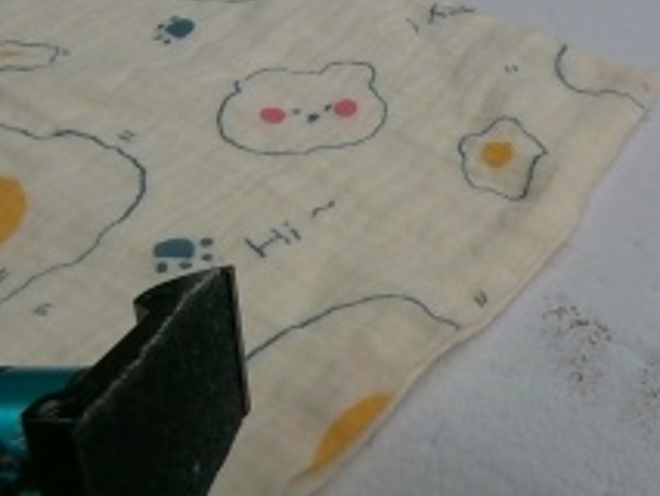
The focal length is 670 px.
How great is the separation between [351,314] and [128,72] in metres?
0.13

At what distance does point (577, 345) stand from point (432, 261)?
4.4 cm

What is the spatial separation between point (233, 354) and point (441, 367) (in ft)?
0.22

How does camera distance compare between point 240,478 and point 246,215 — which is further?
point 246,215

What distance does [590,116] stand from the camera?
21.3 centimetres

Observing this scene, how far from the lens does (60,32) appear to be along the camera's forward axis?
0.27m

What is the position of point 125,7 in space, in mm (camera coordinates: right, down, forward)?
(-77, -93, 282)

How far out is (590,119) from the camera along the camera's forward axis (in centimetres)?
21.1

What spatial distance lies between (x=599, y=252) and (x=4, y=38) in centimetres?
22.8

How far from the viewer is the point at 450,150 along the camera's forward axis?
207mm

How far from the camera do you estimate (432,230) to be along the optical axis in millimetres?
184

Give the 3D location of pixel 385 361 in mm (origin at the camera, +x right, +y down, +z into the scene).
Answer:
(14, 27, 157)

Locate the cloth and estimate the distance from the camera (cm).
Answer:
[97, 137], 22.6 cm

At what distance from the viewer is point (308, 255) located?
0.18 m

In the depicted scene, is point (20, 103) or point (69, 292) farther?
point (20, 103)

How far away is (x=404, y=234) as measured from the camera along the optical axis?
18.5cm

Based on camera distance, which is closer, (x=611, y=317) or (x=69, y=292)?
(x=611, y=317)

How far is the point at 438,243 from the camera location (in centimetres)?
18.1
